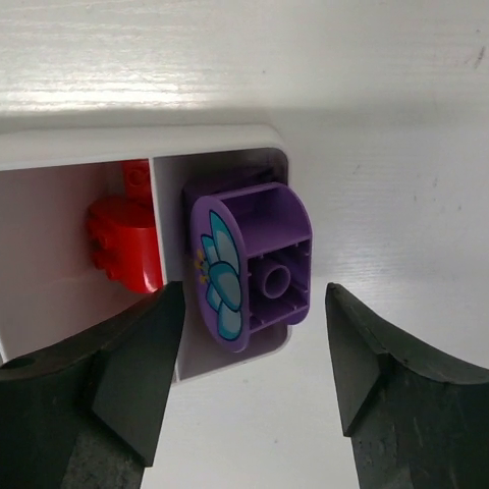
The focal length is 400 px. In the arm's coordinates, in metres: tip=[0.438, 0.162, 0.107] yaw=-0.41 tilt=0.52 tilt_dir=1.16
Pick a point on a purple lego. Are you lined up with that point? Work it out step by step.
Purple lego: at (250, 231)
Going straight down, the gripper lands at: (253, 292)
Offset right in the picture ≈ -0.001 m
Offset up in the picture ≈ 0.024 m
Picture right, in the arm's axes = (cos(yaw), sin(yaw)) = (cos(-0.41), sin(-0.41)) = (0.917, -0.399)
Picture up, in the arm's axes = (-sin(yaw), cos(yaw)) = (0.399, 0.917)
Move = offset right * picture right + offset up * picture up = -0.001 * (0.917, -0.399) + 0.024 * (0.399, 0.917) = (0.009, 0.022) m
New position = tip + move = (0.438, 0.162) + (0.009, 0.022) = (0.447, 0.184) m
Distance to move = sqrt(0.009^2 + 0.022^2) = 0.024 m
Lined up (within 0.02 m)? 0.024 >= 0.02, so no
